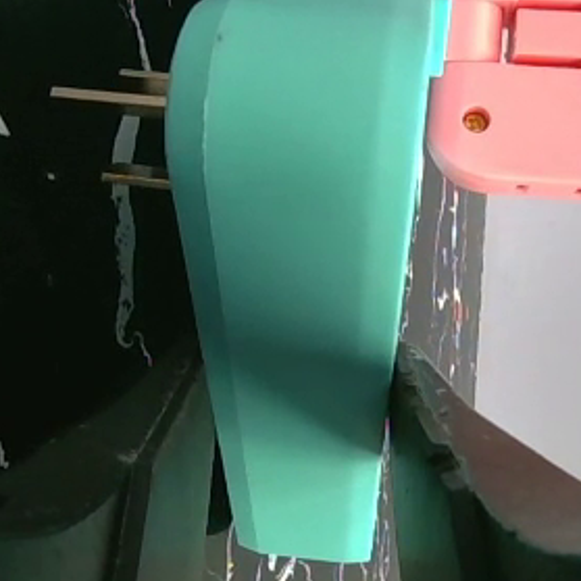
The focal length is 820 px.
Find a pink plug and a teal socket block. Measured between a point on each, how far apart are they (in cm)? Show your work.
Pink plug: at (567, 96), depth ~ 17.0 cm
Teal socket block: at (302, 65), depth ~ 9.6 cm
Offset in the image plane ~ 5.6 cm
Depth offset = 17.0 - 9.6 = 7.4 cm
Distance = sqrt(offset in the image plane**2 + depth offset**2) = sqrt(5.6**2 + 7.4**2) = 9.3 cm
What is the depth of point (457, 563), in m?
0.08
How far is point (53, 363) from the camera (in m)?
0.13
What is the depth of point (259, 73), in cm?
9.7
